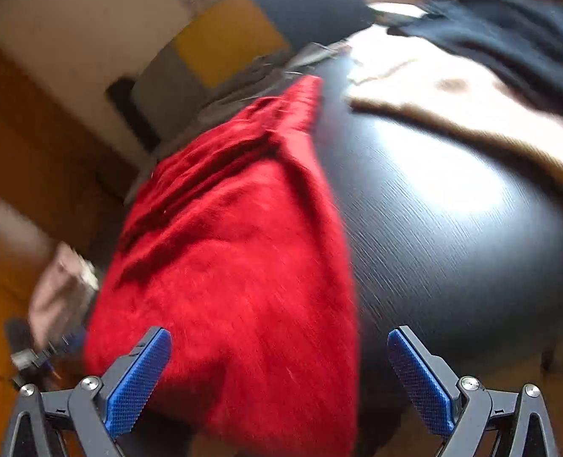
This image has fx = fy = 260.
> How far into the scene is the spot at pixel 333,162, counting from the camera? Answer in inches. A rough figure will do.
9 inches
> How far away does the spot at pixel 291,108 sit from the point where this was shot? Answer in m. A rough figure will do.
0.30 metres
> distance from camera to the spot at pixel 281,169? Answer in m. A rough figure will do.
0.25 metres
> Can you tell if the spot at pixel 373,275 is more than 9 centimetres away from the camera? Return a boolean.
True
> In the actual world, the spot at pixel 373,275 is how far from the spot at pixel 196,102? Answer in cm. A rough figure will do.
114 centimetres
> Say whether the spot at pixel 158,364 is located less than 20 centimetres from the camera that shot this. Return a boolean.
True
